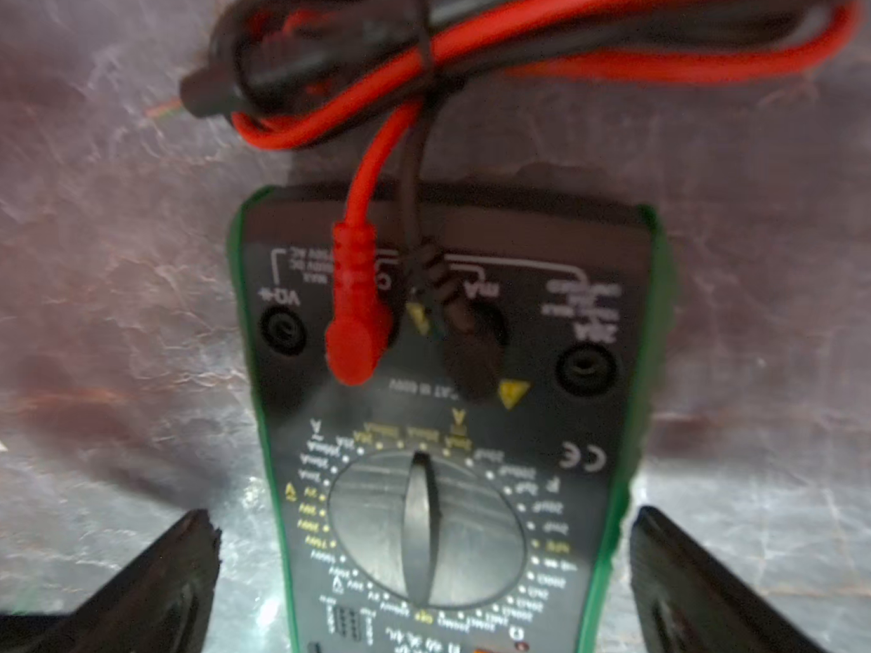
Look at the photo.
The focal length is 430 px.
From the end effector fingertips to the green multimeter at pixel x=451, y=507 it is 11 millimeters.
